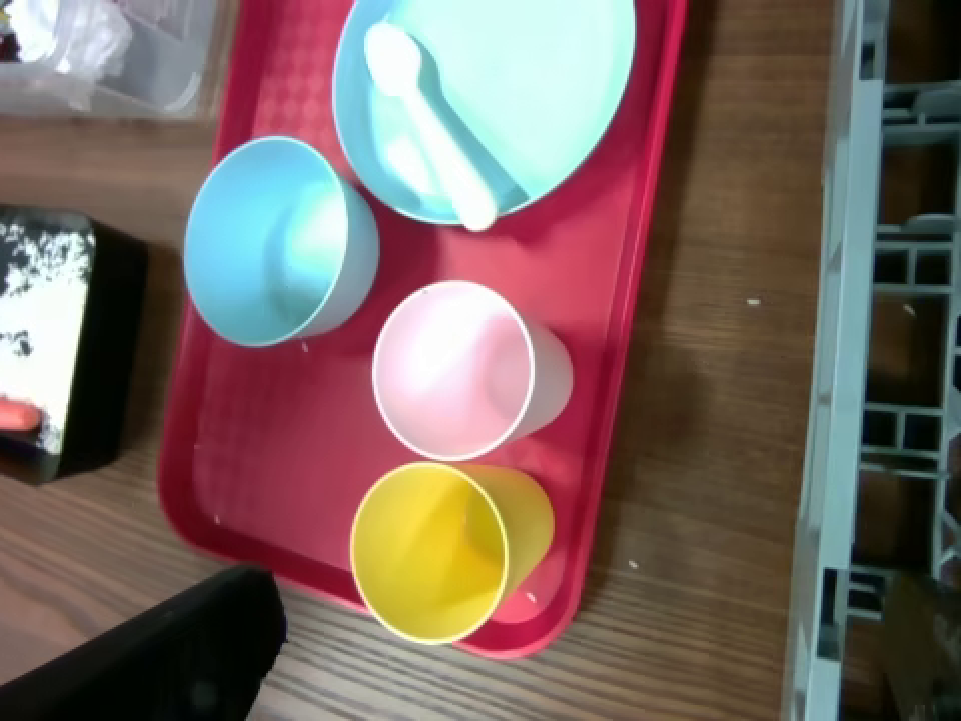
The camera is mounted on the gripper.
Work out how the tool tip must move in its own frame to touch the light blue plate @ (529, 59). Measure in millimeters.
Move the gripper 27 mm to the left, 74 mm up and 327 mm forward.
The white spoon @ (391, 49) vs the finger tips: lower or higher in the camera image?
In the camera image, the white spoon @ (391, 49) appears higher than the finger tips.
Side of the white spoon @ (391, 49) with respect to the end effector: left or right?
The white spoon @ (391, 49)? left.
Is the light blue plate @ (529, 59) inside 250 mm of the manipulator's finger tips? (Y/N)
N
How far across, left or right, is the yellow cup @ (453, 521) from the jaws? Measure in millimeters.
From here, 64 mm to the left.
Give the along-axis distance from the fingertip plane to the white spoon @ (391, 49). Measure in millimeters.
The white spoon @ (391, 49) is 348 mm ahead.
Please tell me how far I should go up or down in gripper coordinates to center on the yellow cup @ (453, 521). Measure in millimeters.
For the arm to point straight at the yellow cup @ (453, 521), its up/down shift in the gripper's frame is 147 mm down.
